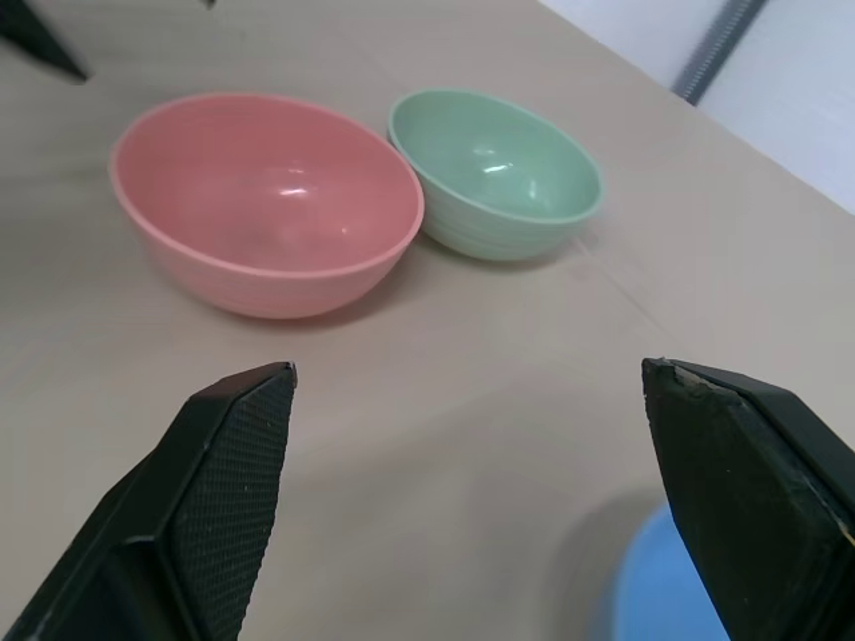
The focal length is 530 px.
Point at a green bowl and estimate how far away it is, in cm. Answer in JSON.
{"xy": [494, 168], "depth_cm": 37.8}
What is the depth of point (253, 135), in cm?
28.3
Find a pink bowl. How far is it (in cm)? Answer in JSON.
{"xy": [269, 202], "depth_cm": 29.6}
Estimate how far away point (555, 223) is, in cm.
28.9
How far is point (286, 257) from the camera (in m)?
0.278
